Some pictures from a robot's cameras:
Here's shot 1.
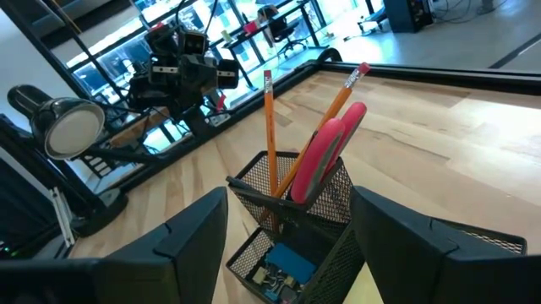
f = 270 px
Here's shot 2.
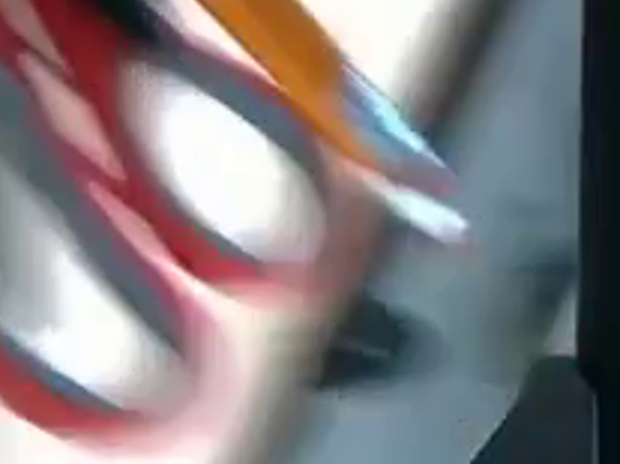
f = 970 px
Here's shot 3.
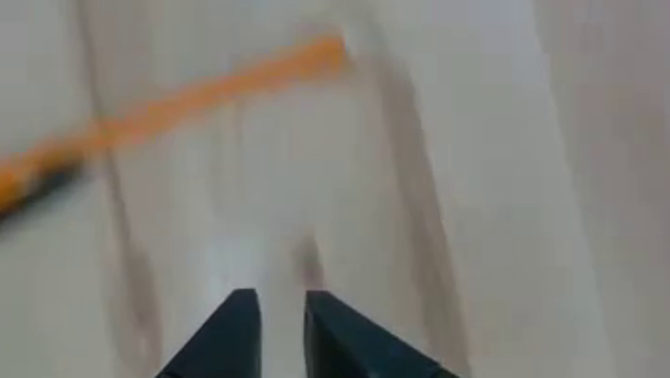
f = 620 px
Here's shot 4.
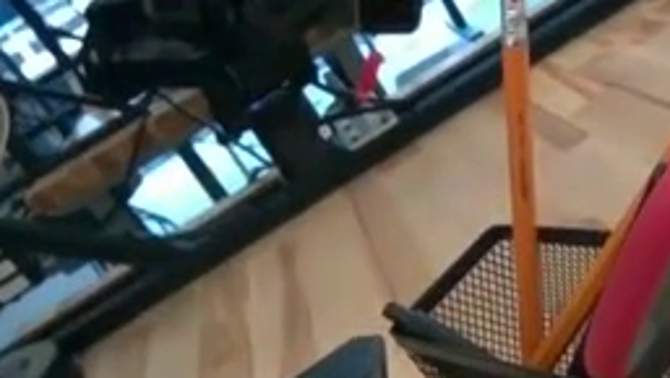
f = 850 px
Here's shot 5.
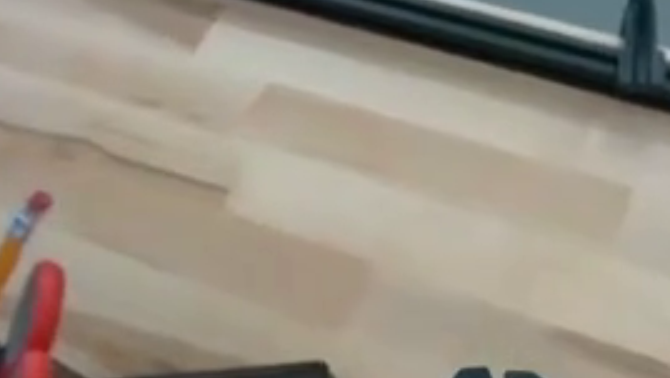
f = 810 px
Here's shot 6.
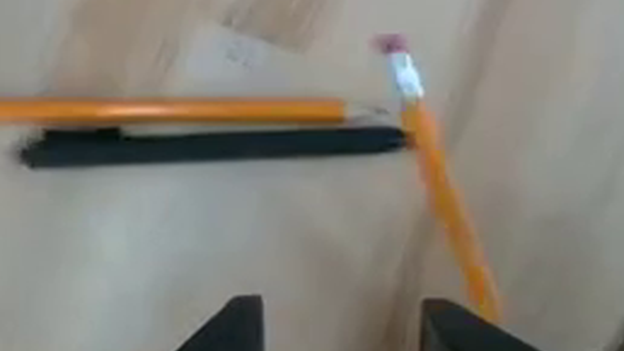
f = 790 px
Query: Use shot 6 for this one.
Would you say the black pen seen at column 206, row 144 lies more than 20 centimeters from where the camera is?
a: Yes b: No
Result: a
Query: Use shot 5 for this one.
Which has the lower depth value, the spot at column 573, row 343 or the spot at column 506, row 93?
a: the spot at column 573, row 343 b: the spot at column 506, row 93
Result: a
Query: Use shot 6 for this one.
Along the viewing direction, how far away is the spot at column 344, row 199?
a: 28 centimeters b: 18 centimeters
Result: a
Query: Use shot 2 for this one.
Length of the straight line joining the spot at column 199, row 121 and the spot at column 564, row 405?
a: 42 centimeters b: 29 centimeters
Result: b
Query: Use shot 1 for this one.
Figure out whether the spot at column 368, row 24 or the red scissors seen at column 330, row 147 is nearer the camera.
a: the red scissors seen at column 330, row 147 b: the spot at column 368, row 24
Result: a
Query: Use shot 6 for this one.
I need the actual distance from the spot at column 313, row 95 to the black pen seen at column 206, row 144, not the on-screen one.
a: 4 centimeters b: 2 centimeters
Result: a
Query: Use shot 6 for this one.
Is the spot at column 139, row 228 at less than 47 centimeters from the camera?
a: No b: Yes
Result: b
